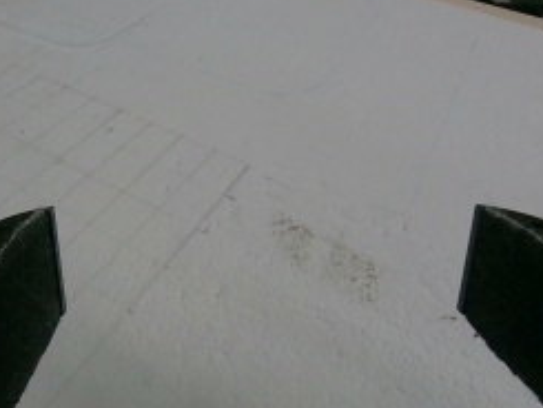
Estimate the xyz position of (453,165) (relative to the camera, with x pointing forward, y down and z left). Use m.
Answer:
(0.256, -0.019, -0.090)

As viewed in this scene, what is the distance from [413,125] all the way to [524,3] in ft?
6.771

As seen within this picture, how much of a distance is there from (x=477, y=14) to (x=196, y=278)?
32.3 centimetres

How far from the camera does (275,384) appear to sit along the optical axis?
16.1cm

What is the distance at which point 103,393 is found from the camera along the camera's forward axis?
149 mm

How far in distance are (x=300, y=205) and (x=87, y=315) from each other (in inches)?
4.10

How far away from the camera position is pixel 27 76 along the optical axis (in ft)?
0.853

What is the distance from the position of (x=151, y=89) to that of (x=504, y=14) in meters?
0.288

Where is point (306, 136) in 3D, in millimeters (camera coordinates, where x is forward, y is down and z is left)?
(256, -35, -18)

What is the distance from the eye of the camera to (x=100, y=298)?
17.2 centimetres

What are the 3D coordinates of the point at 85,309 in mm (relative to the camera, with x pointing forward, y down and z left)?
(168, 39, 68)

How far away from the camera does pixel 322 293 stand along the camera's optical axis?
19.0 cm

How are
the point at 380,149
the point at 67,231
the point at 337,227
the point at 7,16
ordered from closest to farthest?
the point at 67,231, the point at 337,227, the point at 380,149, the point at 7,16

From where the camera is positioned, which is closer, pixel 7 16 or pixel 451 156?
pixel 451 156

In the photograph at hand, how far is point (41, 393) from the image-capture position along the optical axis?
0.476ft

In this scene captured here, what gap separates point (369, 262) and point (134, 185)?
4.24 inches

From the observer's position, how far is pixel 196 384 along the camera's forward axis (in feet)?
0.513

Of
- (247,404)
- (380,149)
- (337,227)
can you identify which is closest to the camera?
(247,404)

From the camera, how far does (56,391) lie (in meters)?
0.146

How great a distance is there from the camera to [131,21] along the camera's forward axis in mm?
319

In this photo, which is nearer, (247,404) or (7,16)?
(247,404)

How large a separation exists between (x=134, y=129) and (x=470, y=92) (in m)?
0.203

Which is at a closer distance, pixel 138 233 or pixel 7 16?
pixel 138 233
